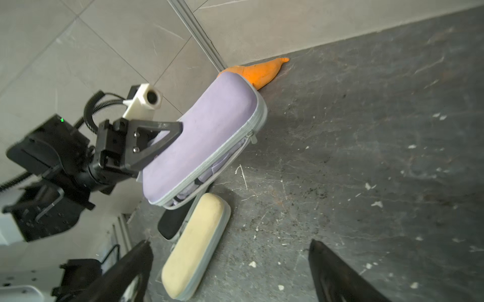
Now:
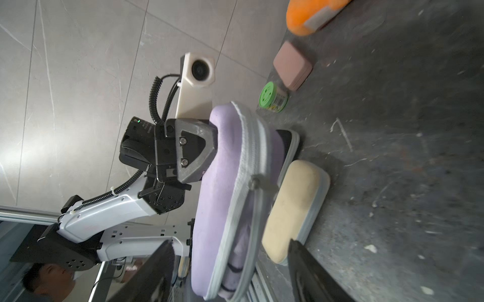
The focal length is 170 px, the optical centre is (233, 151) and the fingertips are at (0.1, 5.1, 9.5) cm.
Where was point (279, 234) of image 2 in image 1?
[183, 264]
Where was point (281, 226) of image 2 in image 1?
[185, 255]
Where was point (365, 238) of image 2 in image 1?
[249, 257]
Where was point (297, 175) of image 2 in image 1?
[207, 205]
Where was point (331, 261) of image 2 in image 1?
[224, 284]
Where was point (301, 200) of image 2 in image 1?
[207, 227]
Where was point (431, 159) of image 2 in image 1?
[286, 196]
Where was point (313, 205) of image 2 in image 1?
[216, 232]
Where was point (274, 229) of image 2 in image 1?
[178, 260]
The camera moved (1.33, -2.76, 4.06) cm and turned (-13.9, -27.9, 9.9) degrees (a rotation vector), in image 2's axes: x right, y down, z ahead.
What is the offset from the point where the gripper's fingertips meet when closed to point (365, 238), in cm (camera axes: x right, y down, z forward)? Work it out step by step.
Match in image 1: (249, 257)
Lens distortion: small, but non-square pixels can throw off triangulation
Depth by eye ~ 22.2 cm
Right of the camera ~ 17.4 cm
Down from the camera ~ 10.7 cm
Offset = (right, down, depth) - fingertips = (17.4, 10.7, 22.2) - (0.1, 5.1, 9.5) = (17.3, 5.6, 12.7) cm
Between the fingers? no
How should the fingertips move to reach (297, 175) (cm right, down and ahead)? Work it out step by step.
Match in image 1: (207, 205)
Lens distortion: small, but non-square pixels can throw off triangulation
Depth by eye ~ 29.3 cm
Right of the camera ~ 11.2 cm
Down from the camera ~ 3.9 cm
Offset = (right, down, depth) - fingertips = (11.2, 3.9, 29.3) - (0.1, 5.1, 9.5) = (11.1, -1.2, 19.8) cm
Between the fingers? no
